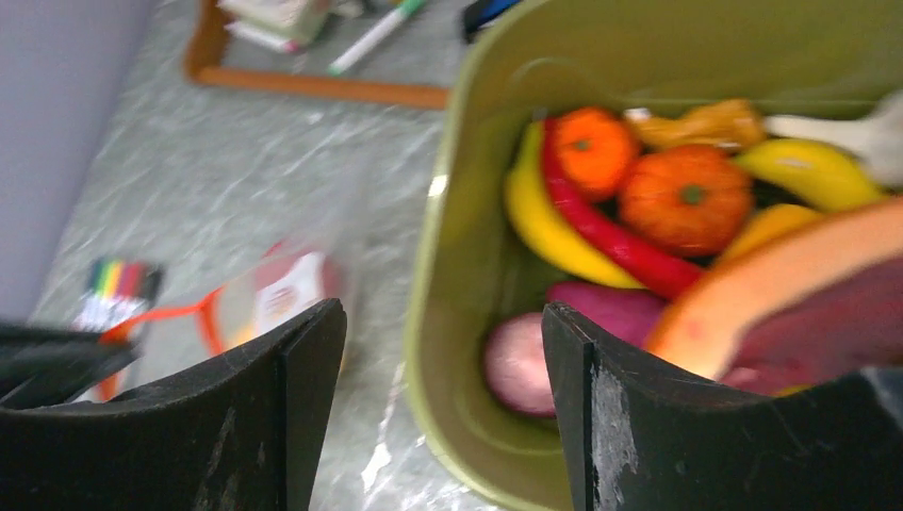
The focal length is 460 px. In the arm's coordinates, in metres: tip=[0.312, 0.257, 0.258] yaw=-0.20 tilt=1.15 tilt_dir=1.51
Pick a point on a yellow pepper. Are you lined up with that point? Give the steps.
Yellow pepper: pixel (778, 218)
Spot straight below the gripper: (528, 344)
Gap right in the picture ≈ 0.156 m
Gap up in the picture ≈ 0.071 m
Picture right, in the arm's axes = (cos(yaw), sin(yaw)) = (cos(-0.20), sin(-0.20)) = (0.980, -0.199)
Picture up, in the arm's axes = (-sin(yaw), cos(yaw)) = (0.199, 0.980)
Move = gap right × picture right + gap up × picture up = 0.156 × (0.980, -0.199) + 0.071 × (0.199, 0.980) = (0.167, 0.039) m
New position = tip + move = (0.312, 0.257) + (0.167, 0.039) = (0.479, 0.296) m
Length of the move = √(0.167² + 0.039²) = 0.171 m
Lined up (within 0.02 m)? 0.171 ≥ 0.02, so no
